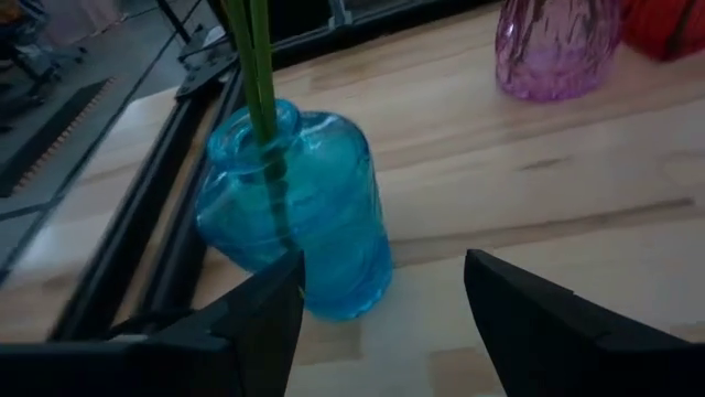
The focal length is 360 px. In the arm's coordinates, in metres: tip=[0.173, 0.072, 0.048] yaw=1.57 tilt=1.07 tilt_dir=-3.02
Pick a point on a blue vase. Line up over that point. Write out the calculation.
Blue vase: pixel (295, 215)
Where the gripper would land: (411, 337)
Offset right in the picture: about -0.027 m
Offset up in the picture: about 0.015 m
Picture right, in the arm's axes = (cos(yaw), sin(yaw)) = (cos(1.57), sin(1.57)) = (0.001, 1.000)
Picture up, in the arm's axes = (-sin(yaw), cos(yaw)) = (-1.000, 0.001)
Move = offset right * picture right + offset up * picture up = -0.027 * (0.001, 1.000) + 0.015 * (-1.000, 0.001) = (-0.015, -0.027) m
Target = tip + move = (0.173, 0.072) + (-0.015, -0.027) = (0.158, 0.045) m
Length of the move = sqrt((-0.015)^2 + (-0.027)^2) = 0.031 m
Lined up before the move (within 0.02 m)? 0.031 >= 0.02, so no
